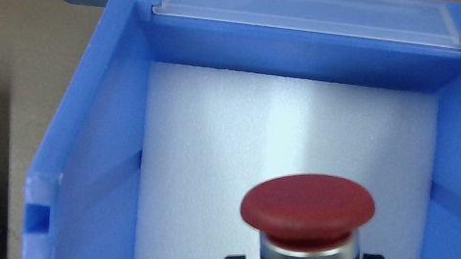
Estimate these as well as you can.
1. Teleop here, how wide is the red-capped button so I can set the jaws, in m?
approx. 0.044 metres
